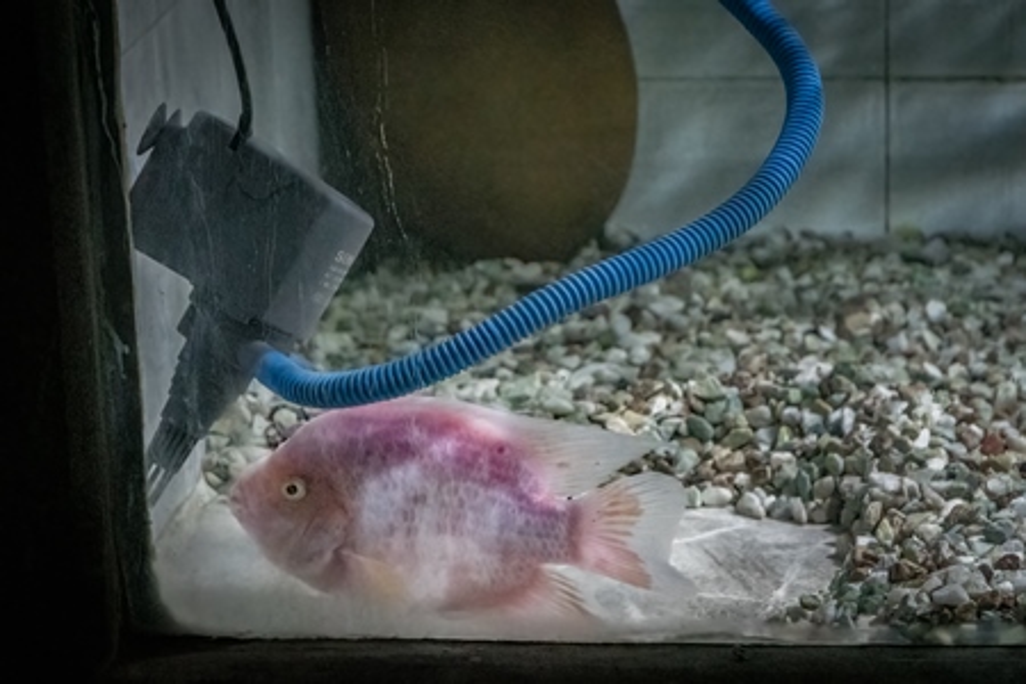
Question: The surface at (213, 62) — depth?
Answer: 1.22 m

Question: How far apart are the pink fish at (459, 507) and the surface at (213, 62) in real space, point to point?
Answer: 0.26 m

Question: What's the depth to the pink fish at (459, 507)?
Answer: 1.21 m

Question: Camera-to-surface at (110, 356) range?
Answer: 1.23 m

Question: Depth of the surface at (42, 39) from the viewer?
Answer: 1.18 m

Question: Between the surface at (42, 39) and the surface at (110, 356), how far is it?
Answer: 0.16 m

